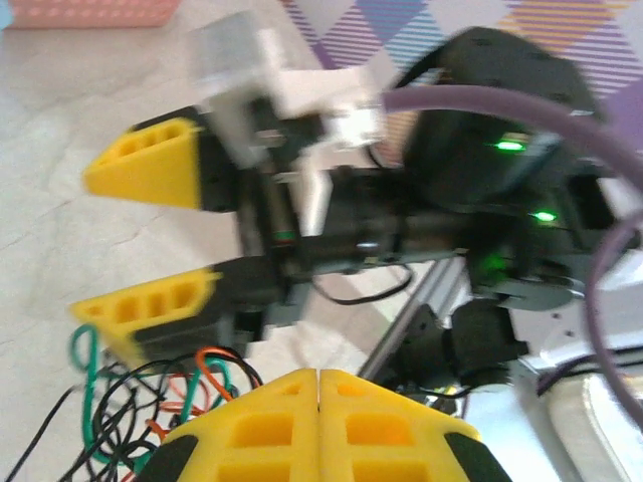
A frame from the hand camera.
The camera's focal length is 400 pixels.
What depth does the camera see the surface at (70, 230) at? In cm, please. 29.0 cm.
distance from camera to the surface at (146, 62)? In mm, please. The depth is 403 mm.
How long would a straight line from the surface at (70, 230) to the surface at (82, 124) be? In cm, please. About 10.0 cm apart.
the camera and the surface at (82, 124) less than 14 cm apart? no
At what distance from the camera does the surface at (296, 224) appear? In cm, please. Maybe 17.0 cm.
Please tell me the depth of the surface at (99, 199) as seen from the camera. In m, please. Roughly 0.314 m.
